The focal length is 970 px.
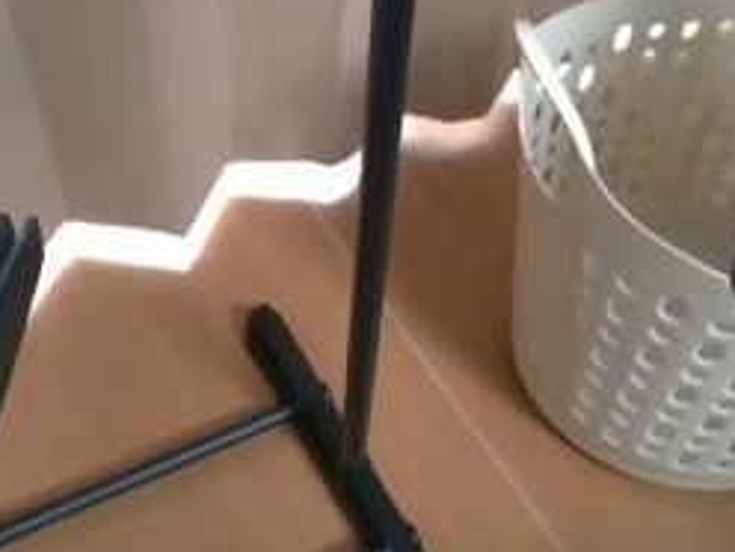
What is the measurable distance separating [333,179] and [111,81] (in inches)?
12.59

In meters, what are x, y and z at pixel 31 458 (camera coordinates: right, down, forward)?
(-0.322, 0.174, 0.906)

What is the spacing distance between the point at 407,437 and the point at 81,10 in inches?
19.73

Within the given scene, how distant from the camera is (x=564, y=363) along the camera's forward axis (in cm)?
85.7

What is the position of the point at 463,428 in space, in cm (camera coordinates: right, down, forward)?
(9.2, 15.0, 95.8)

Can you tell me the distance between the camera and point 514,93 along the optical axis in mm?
1270

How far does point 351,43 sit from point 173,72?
193 mm

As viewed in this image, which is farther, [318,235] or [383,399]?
[318,235]

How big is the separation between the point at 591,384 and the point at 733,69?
350 millimetres

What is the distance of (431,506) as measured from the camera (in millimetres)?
901

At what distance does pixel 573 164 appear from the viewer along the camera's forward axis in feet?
2.257

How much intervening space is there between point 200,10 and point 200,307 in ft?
1.016

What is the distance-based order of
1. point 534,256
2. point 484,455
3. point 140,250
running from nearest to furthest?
1. point 534,256
2. point 484,455
3. point 140,250

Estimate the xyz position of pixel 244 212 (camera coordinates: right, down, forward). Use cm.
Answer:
(-14.6, -7.5, 113.2)

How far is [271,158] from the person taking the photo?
112.4cm

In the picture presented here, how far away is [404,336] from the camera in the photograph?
1027mm

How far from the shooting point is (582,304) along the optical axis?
0.777 meters

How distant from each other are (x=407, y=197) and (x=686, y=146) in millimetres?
316

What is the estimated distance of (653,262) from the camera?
676 millimetres

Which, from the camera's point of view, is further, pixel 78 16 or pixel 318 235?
pixel 318 235

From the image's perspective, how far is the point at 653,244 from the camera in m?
0.662

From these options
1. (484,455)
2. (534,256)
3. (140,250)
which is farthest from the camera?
(140,250)

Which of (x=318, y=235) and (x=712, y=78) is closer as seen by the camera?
(x=712, y=78)
